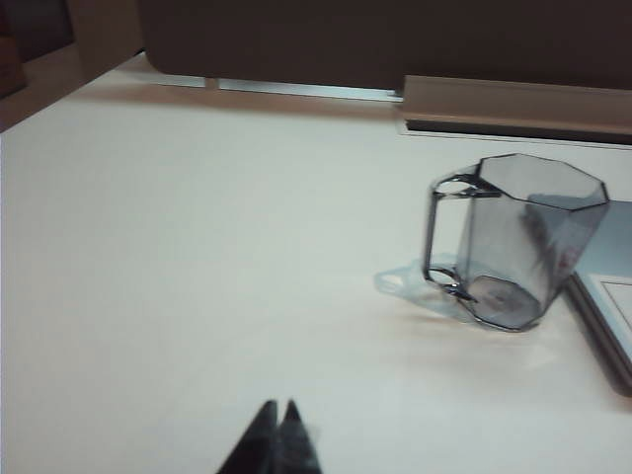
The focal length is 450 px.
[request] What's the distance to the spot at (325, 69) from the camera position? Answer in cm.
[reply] 74.2
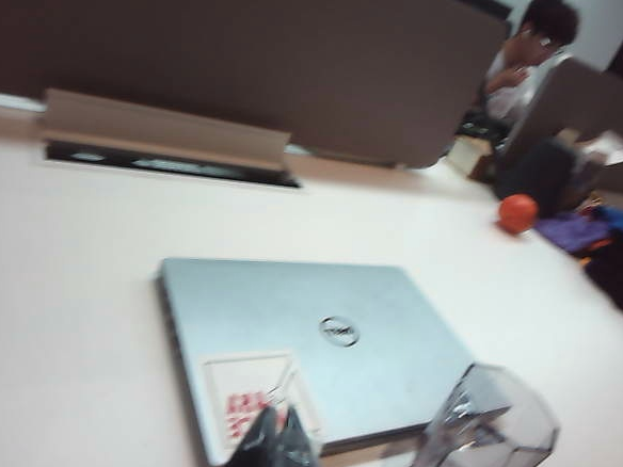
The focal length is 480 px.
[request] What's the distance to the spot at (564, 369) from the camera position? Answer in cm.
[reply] 63.5
